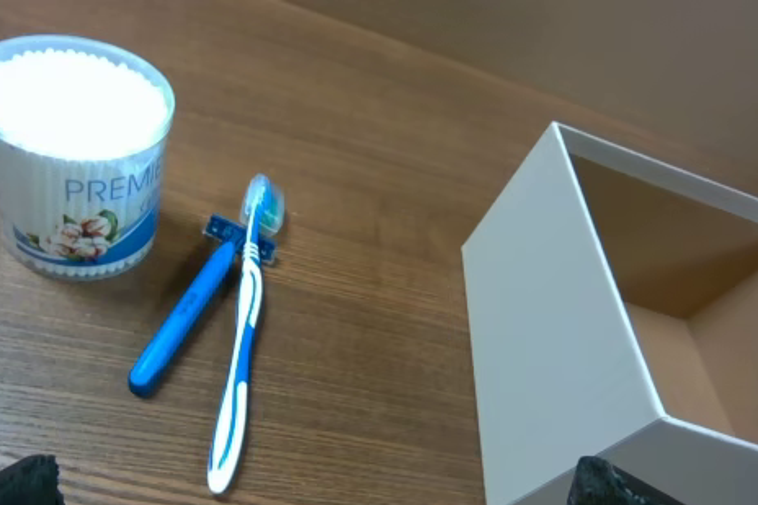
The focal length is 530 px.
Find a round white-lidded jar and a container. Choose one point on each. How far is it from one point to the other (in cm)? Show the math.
Round white-lidded jar: at (72, 103), depth ≈ 22.0 cm
Container: at (79, 205), depth ≈ 22.1 cm
Difference across the image ≈ 4.2 cm
Depth difference = 22.1 - 22.0 = 0.1 cm
Total distance = √(difference across the image² + depth difference²) = √(4.2² + 0.1²) = 4.2 cm
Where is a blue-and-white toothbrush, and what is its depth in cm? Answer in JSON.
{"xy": [263, 201], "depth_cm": 30.6}
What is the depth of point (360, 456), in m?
0.244
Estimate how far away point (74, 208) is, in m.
0.221
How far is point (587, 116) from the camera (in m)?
0.591
